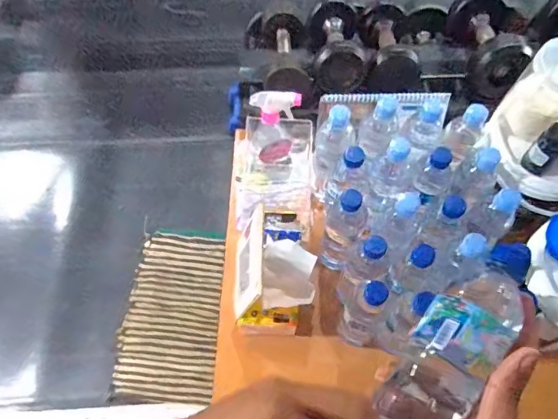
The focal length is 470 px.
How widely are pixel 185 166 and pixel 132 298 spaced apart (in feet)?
2.06

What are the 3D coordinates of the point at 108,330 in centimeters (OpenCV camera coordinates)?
(-62.9, 45.0, 171.4)

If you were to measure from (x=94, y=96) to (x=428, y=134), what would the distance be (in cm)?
207.1

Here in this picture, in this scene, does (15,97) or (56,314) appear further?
(15,97)

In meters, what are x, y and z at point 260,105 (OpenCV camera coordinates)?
(-0.033, -0.185, 0.863)

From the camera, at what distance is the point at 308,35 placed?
44.39 inches

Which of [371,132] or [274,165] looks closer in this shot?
[371,132]

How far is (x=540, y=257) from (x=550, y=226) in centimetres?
4.9

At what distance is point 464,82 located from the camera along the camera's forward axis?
39.01 inches

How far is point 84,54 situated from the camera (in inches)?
98.70

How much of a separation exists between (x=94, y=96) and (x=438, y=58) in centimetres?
183.8

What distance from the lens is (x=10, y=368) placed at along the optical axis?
1678 mm

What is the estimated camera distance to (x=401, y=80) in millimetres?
980

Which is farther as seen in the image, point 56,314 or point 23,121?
point 23,121

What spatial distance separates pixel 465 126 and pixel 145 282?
1.31 m

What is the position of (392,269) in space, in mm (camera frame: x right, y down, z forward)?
(174, 93, 708)

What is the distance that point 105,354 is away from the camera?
164.9 centimetres

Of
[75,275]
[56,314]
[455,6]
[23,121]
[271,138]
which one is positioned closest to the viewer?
[271,138]

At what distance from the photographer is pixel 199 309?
1.71 metres

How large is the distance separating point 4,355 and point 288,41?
149.9cm

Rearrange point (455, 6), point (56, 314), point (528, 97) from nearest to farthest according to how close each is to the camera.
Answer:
point (528, 97) → point (455, 6) → point (56, 314)

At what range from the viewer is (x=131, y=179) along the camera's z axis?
2043mm

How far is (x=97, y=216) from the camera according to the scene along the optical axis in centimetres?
199.7
